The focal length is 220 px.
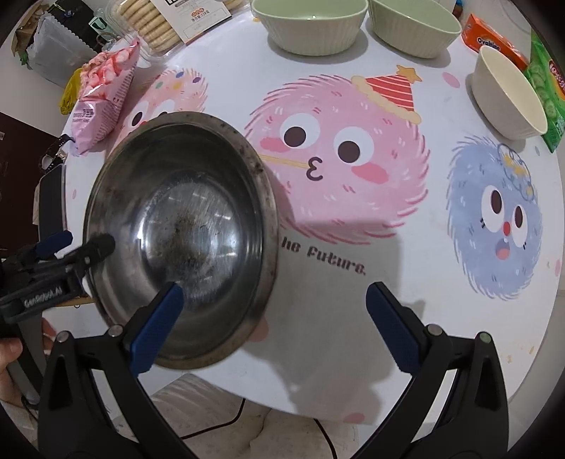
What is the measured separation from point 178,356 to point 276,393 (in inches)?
3.76

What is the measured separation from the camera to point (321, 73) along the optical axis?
0.566ft

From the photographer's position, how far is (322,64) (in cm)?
17.4

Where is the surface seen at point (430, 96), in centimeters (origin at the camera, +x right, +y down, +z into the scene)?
(15.8, -12.6, 14.6)

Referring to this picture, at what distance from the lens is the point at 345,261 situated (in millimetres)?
150

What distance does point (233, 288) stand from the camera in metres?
0.157

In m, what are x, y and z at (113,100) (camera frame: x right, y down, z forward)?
(-0.204, -0.155, 0.187)

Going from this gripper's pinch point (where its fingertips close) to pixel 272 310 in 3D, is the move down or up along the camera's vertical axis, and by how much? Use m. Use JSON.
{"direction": "down", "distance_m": 0.032}

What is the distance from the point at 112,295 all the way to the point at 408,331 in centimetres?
21.2

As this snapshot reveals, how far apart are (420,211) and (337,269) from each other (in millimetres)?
81

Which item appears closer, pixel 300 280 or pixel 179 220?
pixel 300 280

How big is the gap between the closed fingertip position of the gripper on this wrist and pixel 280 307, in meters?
0.040

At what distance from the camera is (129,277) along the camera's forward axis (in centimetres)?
16.3

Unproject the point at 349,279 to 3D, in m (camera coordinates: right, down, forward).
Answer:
(0.055, 0.042, 0.148)

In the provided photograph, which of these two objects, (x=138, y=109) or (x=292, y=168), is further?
(x=138, y=109)

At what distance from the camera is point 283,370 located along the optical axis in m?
0.149

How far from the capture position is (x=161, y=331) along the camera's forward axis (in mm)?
79

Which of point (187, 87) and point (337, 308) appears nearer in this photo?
point (337, 308)

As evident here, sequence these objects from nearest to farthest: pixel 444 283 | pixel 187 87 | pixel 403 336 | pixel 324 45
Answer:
pixel 403 336
pixel 444 283
pixel 324 45
pixel 187 87

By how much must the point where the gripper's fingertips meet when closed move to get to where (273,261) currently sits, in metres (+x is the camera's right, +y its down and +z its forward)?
(-0.001, -0.017, -0.022)

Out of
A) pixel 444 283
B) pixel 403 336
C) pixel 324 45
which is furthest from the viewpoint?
pixel 324 45

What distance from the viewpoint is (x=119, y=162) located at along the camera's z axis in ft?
0.481

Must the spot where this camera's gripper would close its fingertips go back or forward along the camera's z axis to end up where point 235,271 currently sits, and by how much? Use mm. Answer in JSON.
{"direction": "forward", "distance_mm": 32}

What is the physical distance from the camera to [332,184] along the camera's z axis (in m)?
0.159

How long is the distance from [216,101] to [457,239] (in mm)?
259

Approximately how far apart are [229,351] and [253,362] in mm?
67

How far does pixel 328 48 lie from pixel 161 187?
20.9 centimetres
